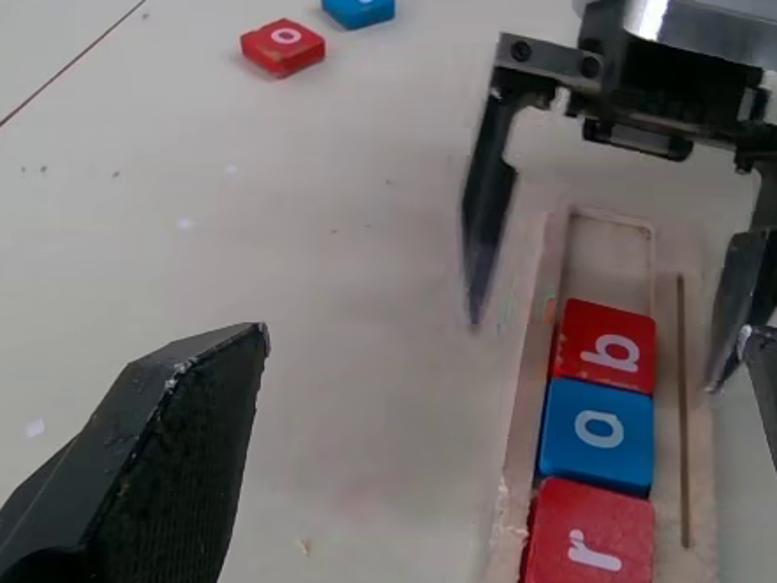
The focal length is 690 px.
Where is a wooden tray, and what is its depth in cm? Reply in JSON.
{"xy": [608, 259], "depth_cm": 25.1}
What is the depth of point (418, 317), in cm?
22.6
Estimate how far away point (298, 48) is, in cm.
31.7
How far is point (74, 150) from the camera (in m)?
0.268
